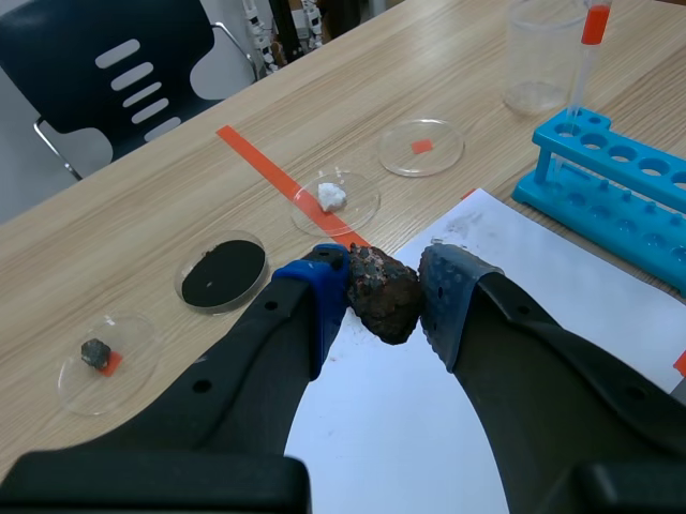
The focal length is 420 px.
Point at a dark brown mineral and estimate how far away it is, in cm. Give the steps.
Pixel: (384, 291)
Opposite edges: (347, 292), (422, 298)
Apparent size = √((422 - 347)² + (298 - 292)²) = 75 px
True size ≈ 2.5 cm
Depth = focal length · true size / apparent size = 420 · 2.5 / 75 = 14.0 cm
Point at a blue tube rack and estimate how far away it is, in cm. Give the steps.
Pixel: (641, 230)
Opposite edges: (594, 241), (648, 146)
Apparent size = √((648 - 594)² + (241 - 146)²) = 109 px
True size ≈ 7.6 cm
Depth = focal length · true size / apparent size = 420 · 7.6 / 109 = 29.3 cm
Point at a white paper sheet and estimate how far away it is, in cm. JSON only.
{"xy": [389, 438], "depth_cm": 27.7}
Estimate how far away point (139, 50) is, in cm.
100.7
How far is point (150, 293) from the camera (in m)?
0.397
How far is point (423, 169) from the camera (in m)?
0.431
